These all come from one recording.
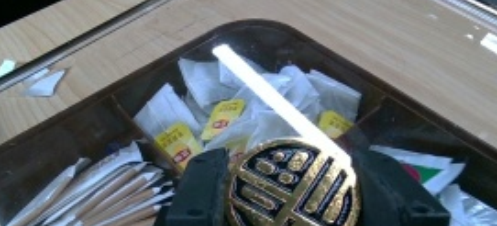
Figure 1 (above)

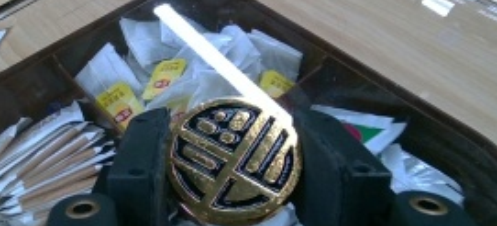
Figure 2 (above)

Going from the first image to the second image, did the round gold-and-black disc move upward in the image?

yes

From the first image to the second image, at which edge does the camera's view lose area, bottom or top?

top

